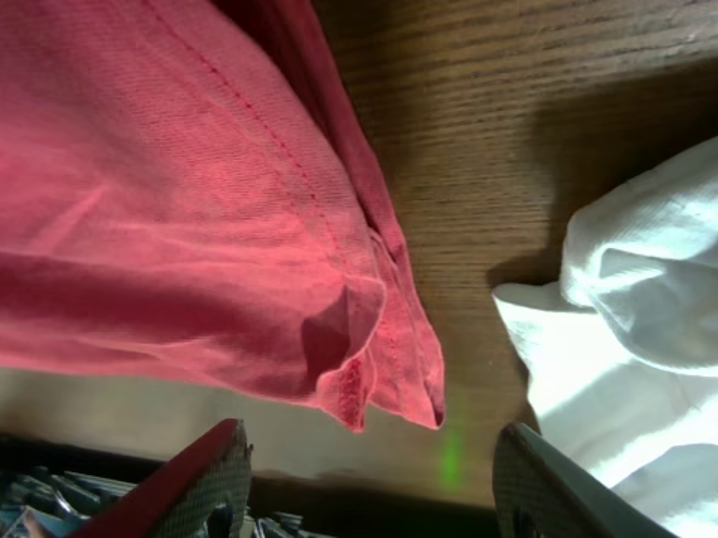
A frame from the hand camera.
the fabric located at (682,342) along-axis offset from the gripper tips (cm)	0.8
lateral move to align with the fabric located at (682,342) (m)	right 0.061
